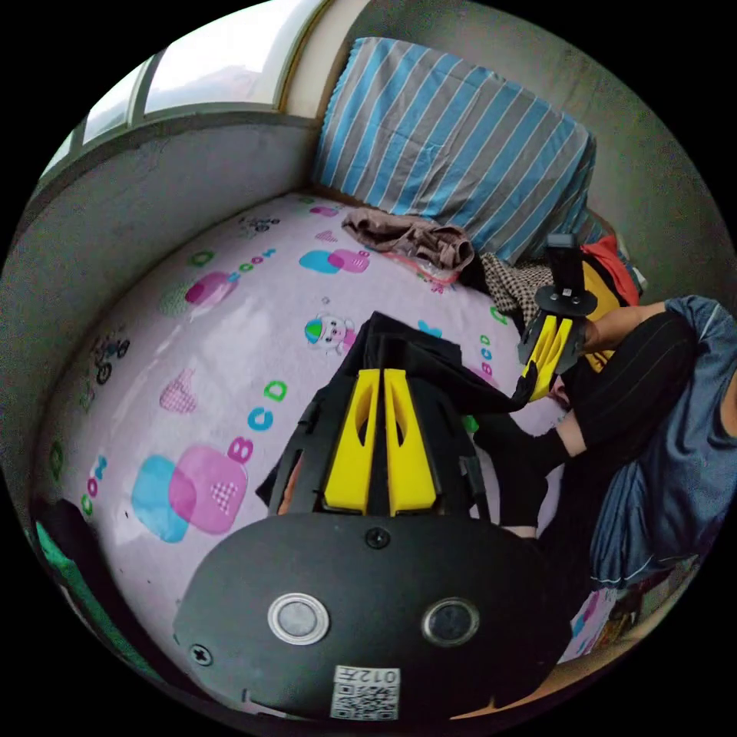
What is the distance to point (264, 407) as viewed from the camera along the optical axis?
0.34 metres

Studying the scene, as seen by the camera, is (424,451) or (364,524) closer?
(364,524)

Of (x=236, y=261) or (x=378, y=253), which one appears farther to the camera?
(x=378, y=253)

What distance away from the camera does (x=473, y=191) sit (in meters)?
0.68

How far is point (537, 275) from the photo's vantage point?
79.7 cm

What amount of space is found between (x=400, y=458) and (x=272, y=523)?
47 mm

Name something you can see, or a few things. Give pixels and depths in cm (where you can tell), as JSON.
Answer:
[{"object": "brown garment", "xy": [405, 237], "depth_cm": 65.2}, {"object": "pants", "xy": [419, 350]}]

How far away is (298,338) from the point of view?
16.76 inches

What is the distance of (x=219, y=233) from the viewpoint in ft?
1.82

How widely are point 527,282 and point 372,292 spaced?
781 millimetres

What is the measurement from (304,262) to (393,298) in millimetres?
281

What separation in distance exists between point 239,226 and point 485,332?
94.3 centimetres

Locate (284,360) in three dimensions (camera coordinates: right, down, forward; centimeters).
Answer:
(-16.8, -2.5, 39.2)

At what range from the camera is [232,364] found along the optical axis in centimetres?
35.7

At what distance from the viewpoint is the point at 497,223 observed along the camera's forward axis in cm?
76.8

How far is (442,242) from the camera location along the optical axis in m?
0.69

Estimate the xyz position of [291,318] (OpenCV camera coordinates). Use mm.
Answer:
(-178, -119, 446)

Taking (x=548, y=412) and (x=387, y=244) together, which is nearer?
(x=548, y=412)
